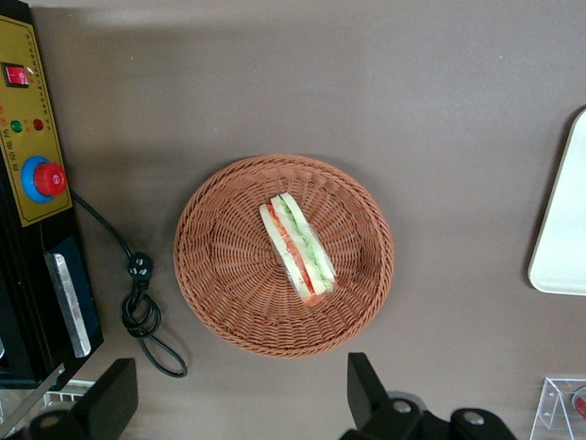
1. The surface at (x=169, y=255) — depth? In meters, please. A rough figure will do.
0.55 m
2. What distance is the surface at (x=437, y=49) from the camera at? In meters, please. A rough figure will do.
0.45 m
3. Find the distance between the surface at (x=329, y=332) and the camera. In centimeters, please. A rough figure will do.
53 cm
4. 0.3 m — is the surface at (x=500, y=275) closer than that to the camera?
no
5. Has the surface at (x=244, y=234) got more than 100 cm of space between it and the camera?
no
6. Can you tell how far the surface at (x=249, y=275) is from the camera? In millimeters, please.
537 mm
